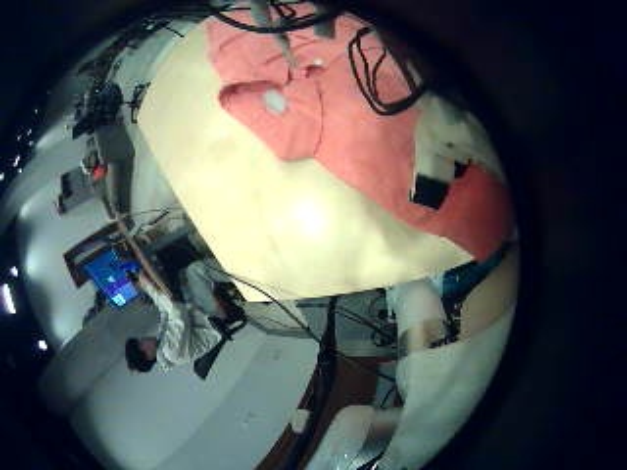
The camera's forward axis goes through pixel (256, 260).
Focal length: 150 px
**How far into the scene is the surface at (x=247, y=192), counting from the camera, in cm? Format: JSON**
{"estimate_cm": 25.3}

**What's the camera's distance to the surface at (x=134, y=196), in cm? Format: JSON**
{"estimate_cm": 249.2}

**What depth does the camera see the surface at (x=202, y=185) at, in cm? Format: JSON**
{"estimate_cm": 29.8}

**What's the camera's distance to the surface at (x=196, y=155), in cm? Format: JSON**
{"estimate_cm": 26.1}

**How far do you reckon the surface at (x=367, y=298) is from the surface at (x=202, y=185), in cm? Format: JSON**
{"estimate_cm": 57.5}

